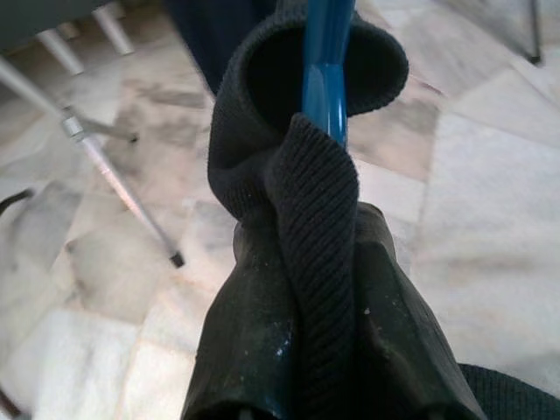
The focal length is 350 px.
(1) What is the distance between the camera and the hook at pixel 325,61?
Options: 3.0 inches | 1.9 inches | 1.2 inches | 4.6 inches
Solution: 3.0 inches
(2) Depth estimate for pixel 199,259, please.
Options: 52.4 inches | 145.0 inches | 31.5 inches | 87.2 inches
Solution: 31.5 inches
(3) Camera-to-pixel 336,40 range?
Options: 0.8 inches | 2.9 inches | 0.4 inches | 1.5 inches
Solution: 2.9 inches
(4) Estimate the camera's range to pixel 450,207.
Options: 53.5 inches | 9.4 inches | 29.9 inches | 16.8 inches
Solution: 29.9 inches
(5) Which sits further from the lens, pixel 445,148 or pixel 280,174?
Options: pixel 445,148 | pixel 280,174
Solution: pixel 445,148
